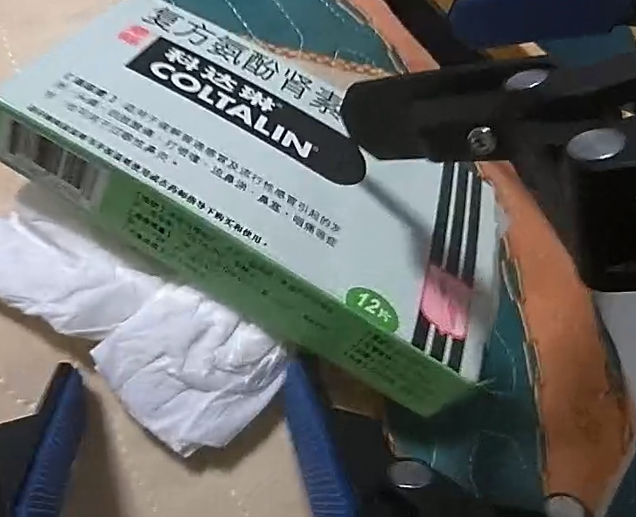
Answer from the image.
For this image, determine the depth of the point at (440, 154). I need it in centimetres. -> Looks like 9.9 cm.
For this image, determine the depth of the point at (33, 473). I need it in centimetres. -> Looks like 7.3 cm.
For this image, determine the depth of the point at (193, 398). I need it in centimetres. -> Looks like 11.5 cm.
